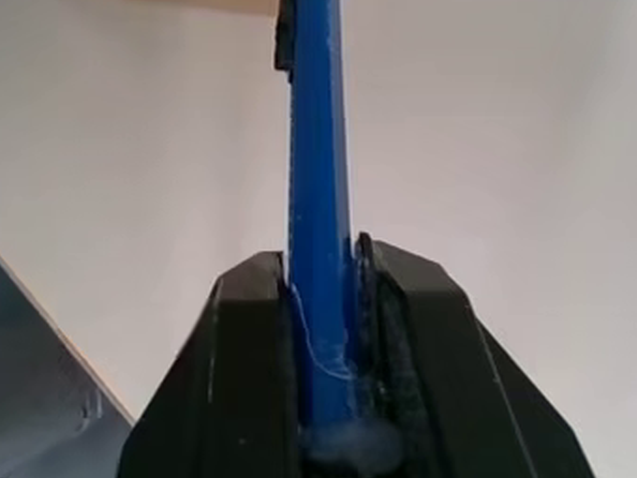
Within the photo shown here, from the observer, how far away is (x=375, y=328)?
3.11 inches

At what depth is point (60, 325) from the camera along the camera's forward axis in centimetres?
22.0

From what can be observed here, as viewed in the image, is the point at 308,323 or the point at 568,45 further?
the point at 568,45

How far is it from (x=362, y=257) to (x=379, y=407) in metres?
0.021

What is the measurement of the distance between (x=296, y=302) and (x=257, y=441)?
2.0 cm

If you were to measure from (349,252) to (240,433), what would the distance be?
0.028m

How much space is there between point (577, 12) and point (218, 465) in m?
0.185

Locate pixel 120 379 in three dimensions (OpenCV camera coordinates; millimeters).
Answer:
(-60, 42, 222)

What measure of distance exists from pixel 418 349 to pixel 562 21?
0.536 feet

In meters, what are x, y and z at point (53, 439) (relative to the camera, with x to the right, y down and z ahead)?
(-0.153, 0.115, 0.423)

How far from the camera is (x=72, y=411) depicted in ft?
1.425

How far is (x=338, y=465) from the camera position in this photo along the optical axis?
0.066m

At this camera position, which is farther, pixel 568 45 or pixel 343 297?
pixel 568 45

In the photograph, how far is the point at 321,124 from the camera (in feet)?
0.301

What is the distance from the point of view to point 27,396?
41.1 cm

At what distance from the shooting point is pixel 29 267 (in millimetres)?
218

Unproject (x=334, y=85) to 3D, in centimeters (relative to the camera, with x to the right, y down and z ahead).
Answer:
(0.2, -2.0, 9.5)

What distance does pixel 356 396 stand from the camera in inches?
2.83

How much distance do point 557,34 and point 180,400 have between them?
17.5cm

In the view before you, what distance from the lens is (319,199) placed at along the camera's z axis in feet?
0.281
